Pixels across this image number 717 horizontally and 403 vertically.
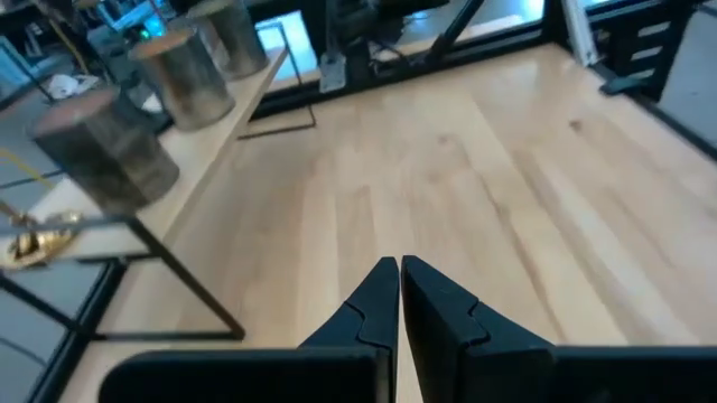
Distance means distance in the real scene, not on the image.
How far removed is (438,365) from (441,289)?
17mm

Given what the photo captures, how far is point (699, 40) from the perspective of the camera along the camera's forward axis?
6.620ft

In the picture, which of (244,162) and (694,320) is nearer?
(694,320)

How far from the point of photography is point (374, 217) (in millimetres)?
450

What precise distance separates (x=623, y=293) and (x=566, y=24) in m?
0.529

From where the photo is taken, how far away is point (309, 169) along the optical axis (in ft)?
1.833

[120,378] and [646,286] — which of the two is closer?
[120,378]

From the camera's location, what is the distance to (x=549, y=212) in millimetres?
390

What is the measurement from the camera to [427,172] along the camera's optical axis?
48.6cm

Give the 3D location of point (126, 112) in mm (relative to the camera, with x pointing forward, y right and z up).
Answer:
(289, -189, 75)

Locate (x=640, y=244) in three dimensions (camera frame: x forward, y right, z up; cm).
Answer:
(33.8, 26.3, -3.7)

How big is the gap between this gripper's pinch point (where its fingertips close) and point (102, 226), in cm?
24.6

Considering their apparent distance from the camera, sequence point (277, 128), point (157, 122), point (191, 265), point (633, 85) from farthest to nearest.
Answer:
1. point (277, 128)
2. point (633, 85)
3. point (191, 265)
4. point (157, 122)

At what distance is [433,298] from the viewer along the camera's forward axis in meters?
0.076

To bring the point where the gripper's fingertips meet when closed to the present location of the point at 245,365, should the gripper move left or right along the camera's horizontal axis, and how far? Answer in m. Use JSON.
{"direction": "left", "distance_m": 0.021}

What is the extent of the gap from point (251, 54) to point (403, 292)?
1.579ft

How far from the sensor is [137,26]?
3994mm

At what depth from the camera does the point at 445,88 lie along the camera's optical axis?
0.636 m

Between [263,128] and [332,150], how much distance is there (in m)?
0.191

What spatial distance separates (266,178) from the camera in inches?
22.45

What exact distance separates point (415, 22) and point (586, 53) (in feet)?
1.504

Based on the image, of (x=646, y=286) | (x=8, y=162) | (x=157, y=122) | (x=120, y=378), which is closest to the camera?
(x=120, y=378)

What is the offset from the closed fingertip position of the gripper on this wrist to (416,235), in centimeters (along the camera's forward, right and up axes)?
(30.3, 5.2, -1.5)

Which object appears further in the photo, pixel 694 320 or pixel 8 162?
pixel 8 162

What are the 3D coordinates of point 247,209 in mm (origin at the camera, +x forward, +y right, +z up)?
(524, -165, -6)

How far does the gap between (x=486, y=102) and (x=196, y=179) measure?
17.67 inches

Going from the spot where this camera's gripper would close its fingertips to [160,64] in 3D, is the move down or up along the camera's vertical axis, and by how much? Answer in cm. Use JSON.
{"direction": "up", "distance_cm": 16.2}
